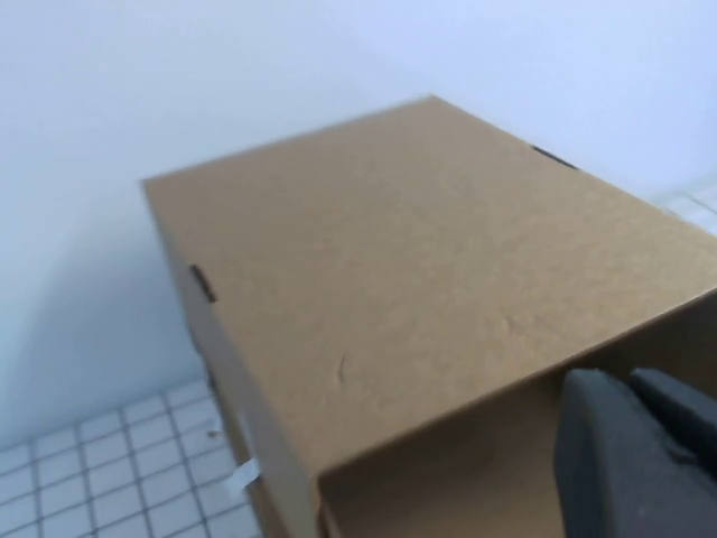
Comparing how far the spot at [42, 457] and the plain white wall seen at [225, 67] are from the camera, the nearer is the plain white wall seen at [225, 67].
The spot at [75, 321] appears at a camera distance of 20 in.
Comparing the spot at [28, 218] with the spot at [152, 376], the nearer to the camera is the spot at [28, 218].
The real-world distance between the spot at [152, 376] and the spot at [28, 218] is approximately 7 in.
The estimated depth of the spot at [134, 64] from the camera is 17 in.
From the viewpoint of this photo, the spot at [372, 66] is 19 in away.
